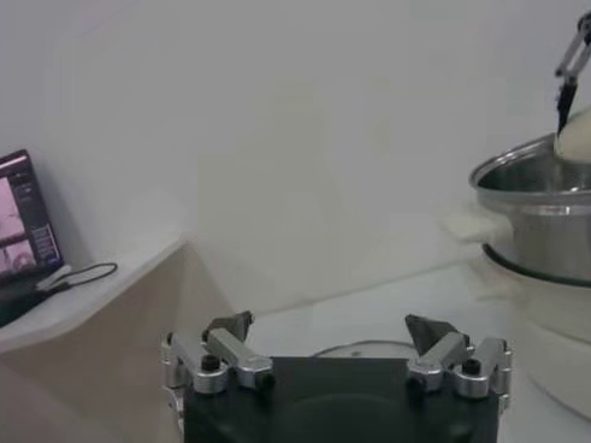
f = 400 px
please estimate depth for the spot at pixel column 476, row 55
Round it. 64 centimeters.
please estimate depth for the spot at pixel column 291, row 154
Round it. 73 centimeters.
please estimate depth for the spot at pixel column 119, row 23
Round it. 72 centimeters.
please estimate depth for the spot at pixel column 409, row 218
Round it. 72 centimeters.
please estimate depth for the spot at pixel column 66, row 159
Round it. 80 centimeters.
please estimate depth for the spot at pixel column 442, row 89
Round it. 66 centimeters.
